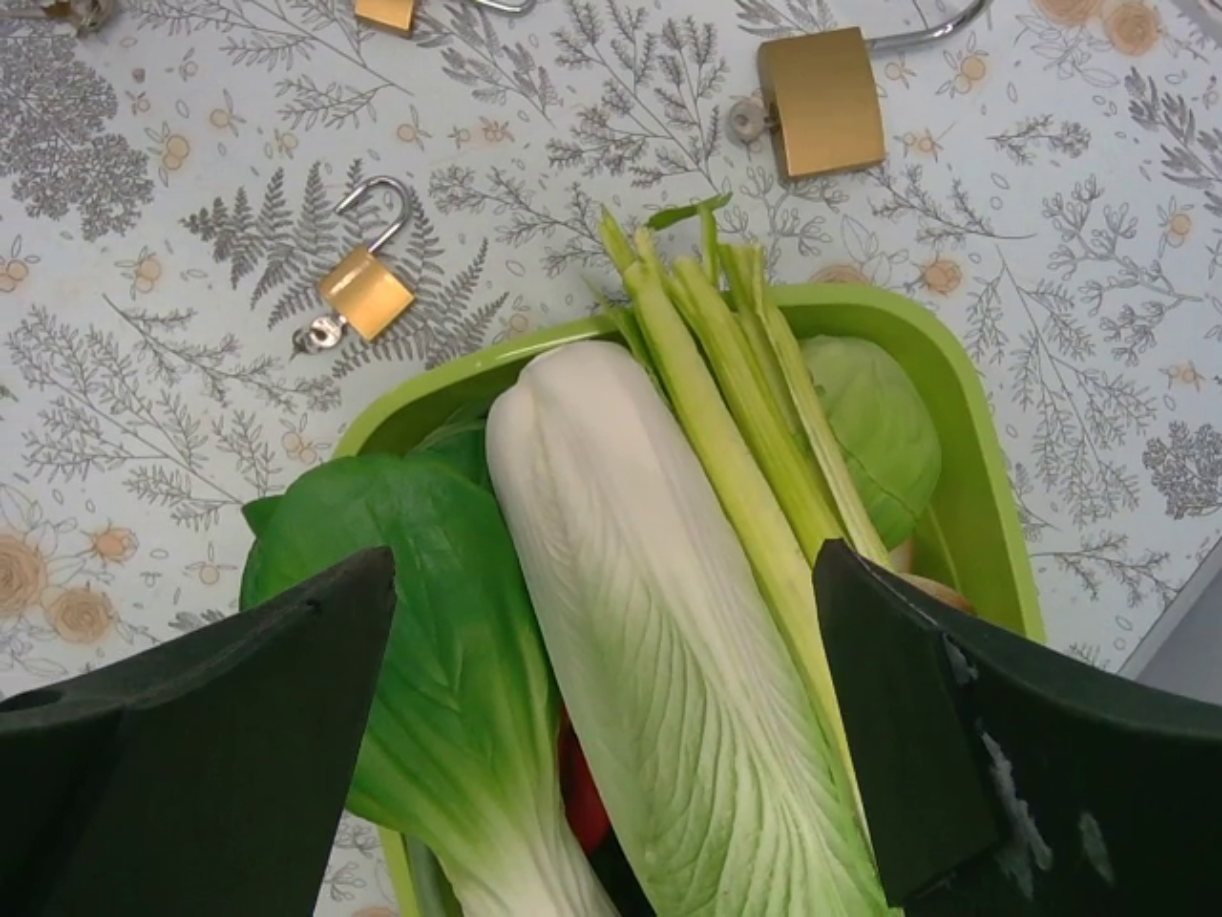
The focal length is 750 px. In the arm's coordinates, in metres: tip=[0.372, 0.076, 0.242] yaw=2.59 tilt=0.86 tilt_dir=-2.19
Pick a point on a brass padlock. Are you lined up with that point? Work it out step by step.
Brass padlock: at (367, 295)
Spot straight below the gripper: (586, 523)
Error right in the picture ~ -0.097 m
Error up in the picture ~ 0.097 m
Picture right, in the arm's axes = (cos(yaw), sin(yaw)) = (cos(2.59), sin(2.59)) = (-0.852, 0.524)
Picture up, in the arm's axes = (-sin(yaw), cos(yaw)) = (-0.524, -0.852)
Move = error right * picture right + error up * picture up = -0.097 * (-0.852, 0.524) + 0.097 * (-0.524, -0.852) = (0.032, -0.133) m
New position = tip + move = (0.372, 0.076) + (0.032, -0.133) = (0.404, -0.057) m
Distance to move = sqrt(0.032**2 + (-0.133)**2) = 0.137 m
Lined up (within 0.02 m)? 0.137 >= 0.02, so no
